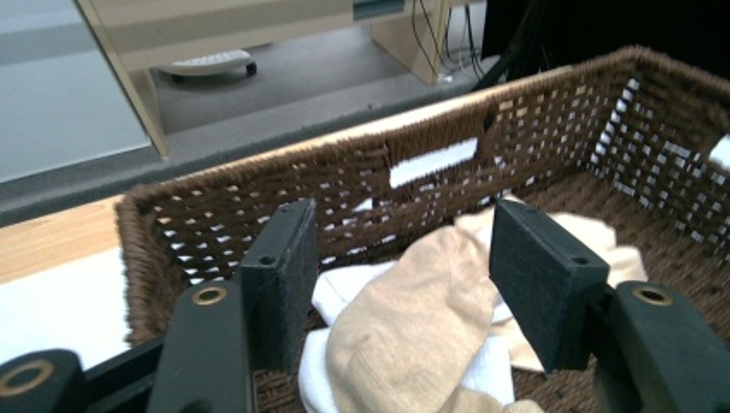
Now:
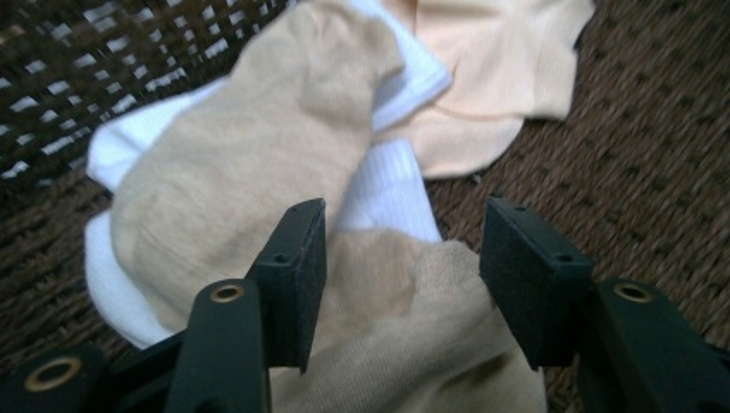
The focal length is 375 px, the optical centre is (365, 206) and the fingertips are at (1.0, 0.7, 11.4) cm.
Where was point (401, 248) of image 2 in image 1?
[492, 408]
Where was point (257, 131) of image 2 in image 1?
[418, 309]
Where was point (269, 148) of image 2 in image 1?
[426, 323]
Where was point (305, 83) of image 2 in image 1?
[449, 286]
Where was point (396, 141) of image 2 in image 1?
[498, 337]
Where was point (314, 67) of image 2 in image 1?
[453, 274]
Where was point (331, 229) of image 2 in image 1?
[456, 386]
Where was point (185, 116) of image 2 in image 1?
[374, 284]
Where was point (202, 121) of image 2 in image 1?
[385, 292]
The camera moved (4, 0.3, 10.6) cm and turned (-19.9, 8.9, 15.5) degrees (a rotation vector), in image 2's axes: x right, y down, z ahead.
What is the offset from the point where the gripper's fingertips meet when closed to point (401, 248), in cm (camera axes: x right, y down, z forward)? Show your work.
In image 1: (492, 408)
Lens distortion: small
Without the rotation = (492, 408) rotated by (19.9, -8.9, -15.5) degrees = (447, 231)
Parallax in x = 447 − 401 = 46 px
Pixels from centre = 447 − 365 = 82 px
Depth = (focal length × move right − pixels from centre × move ahead) ÷ parallax = (375 × 4 − 82 × 10.6) ÷ 46 = (1500 − 869.2) ÷ 46 = 630.8 ÷ 46 = 13.7 cm
Right of the camera = (x − centre x) × depth ÷ focal length = (401 − 365) × 13.7 ÷ 375 = 1.3 cm
Down from the camera = (y − centre y) × depth ÷ focal length = (248 − 206) × 13.7 ÷ 375 = 1.5 cm
Offset = (right, down, depth) − fingertips = (1.3, 1.5, 13.7) − (1.0, 0.7, 11.4) = (0.3, 0.8, 2.3) cm
Between the fingers? no
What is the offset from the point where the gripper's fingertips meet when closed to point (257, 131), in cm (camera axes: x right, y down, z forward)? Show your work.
In image 1: (418, 309)
Lens distortion: small
Without the rotation = (418, 309) rotated by (19.9, -8.9, -15.5) degrees = (366, 168)
Parallax in x = 366 − 257 = 109 px
Pixels from centre = 366 − 365 = 1 px
Depth = (focal length × move right − pixels from centre × move ahead) ÷ parallax = (375 × 4 − 1 × 10.6) ÷ 109 = (1500 − 10.6) ÷ 109 = 1489.4 ÷ 109 = 13.7 cm
Right of the camera = (x − centre x) × depth ÷ focal length = (257 − 365) × 13.7 ÷ 375 = -3.9 cm
Down from the camera = (y − centre y) × depth ÷ focal length = (131 − 206) × 13.7 ÷ 375 = -2.7 cm
Offset = (right, down, depth) − fingertips = (-3.9, -2.7, 13.7) − (1.0, 0.7, 11.4) = (-4.9, -3.4, 2.3) cm
Between the fingers? no
